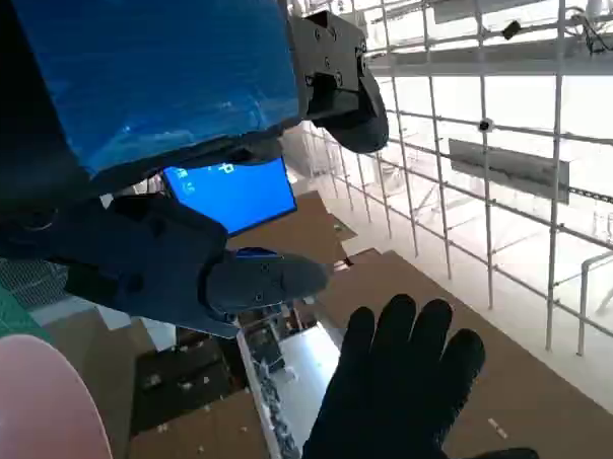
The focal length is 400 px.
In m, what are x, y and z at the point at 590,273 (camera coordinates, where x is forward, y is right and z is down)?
(2.580, 1.866, 0.287)

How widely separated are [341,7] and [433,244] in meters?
2.59

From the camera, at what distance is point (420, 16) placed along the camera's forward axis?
11.068 feet

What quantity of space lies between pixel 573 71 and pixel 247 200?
2188mm

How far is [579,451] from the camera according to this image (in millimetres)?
1722

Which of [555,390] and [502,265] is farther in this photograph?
[502,265]

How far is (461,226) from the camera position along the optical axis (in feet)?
12.05

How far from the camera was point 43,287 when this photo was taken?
1.07 meters

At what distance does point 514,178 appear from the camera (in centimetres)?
299.2

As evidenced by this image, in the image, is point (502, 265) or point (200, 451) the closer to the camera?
point (200, 451)

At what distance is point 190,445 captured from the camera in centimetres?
213.4

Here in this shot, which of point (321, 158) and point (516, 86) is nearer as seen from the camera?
point (516, 86)

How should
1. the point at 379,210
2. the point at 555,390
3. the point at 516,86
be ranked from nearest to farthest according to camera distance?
the point at 555,390, the point at 516,86, the point at 379,210

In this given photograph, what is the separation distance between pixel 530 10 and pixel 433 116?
120.7cm

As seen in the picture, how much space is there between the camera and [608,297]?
243.4 cm

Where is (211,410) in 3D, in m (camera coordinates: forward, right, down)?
(2.319, -0.557, 1.069)

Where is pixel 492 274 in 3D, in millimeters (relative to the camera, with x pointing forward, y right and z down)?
(3248, 1532, 368)

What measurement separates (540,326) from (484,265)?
0.73m

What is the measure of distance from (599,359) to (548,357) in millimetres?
269

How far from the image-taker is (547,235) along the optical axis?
286.4 centimetres

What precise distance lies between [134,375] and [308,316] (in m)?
1.28

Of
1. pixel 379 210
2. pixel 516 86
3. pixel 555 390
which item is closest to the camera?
pixel 555 390

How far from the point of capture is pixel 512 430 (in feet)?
6.06
